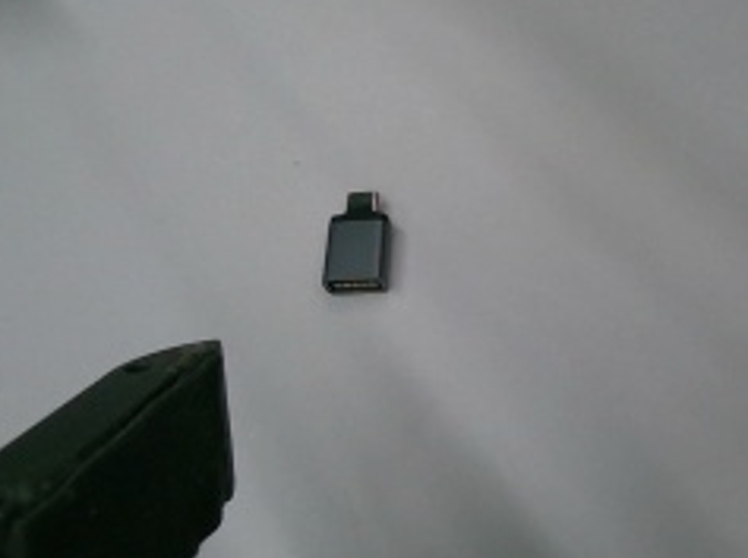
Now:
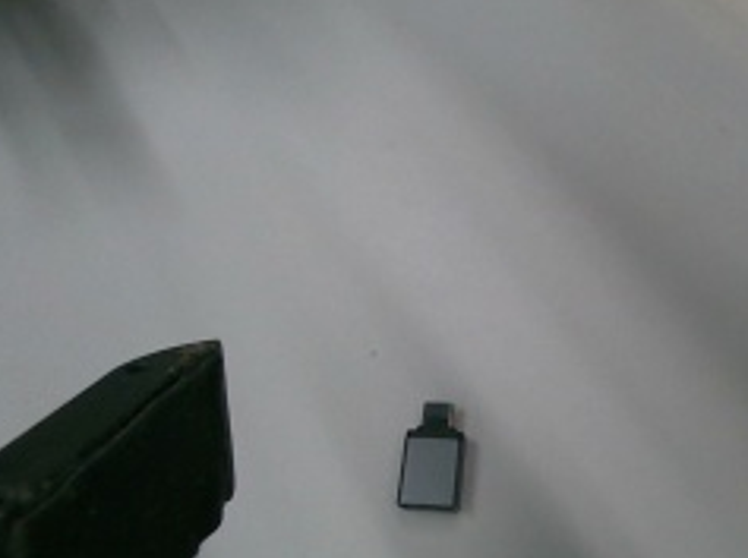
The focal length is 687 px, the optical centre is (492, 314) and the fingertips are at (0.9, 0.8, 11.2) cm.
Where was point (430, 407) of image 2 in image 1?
[355, 197]
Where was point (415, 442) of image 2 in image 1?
[339, 226]
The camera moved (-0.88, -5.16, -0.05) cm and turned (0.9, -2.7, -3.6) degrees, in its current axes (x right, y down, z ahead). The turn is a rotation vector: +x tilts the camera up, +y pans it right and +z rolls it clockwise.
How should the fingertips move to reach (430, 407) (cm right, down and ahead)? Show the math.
In image 1: (355, 197)
Lens distortion: small
With the camera's turn undone = (355, 197) rotated by (-0.9, 2.7, 3.6) degrees = (396, 202)
Disparity in y = 202 - 407 = -205 px
Pixels from centre = 202 - 314 = -112 px
Depth = (focal length * move down - pixels from centre * move ahead) / disparity = (687 * (-5.16) - (-112) * (-0.05)) / (-205) = (-3544.92 - 5.6) / (-205) = -3550.52 / (-205) = 17.3 cm
Right of the camera = (x - centre x) * depth / focal length = (430 - 492) * 17.3 / 687 = -1.6 cm
Down from the camera = (y - centre y) * depth / focal length = (407 - 314) * 17.3 / 687 = 2.3 cm
From the fingertips = (right, down, depth) - fingertips = (-1.6, 2.3, 17.3) - (0.9, 0.8, 11.2) = (-2.5, 1.5, 6.1) cm
Between the fingers? no
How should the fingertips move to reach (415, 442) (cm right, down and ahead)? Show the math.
In image 1: (339, 226)
Lens distortion: small
With the camera's turn undone = (339, 226) rotated by (-0.9, 2.7, 3.6) degrees = (378, 229)
Disparity in y = 229 - 442 = -213 px
Pixels from centre = 229 - 314 = -85 px
Depth = (focal length * move down - pixels from centre * move ahead) / disparity = (687 * (-5.16) - (-85) * (-0.05)) / (-213) = (-3544.92 - 4.25) / (-213) = -3549.17 / (-213) = 16.7 cm
Right of the camera = (x - centre x) * depth / focal length = (415 - 492) * 16.7 / 687 = -1.9 cm
Down from the camera = (y - centre y) * depth / focal length = (442 - 314) * 16.7 / 687 = 3.1 cm
From the fingertips = (right, down, depth) - fingertips = (-1.9, 3.1, 16.7) - (0.9, 0.8, 11.2) = (-2.8, 2.3, 5.5) cm
Between the fingers? no
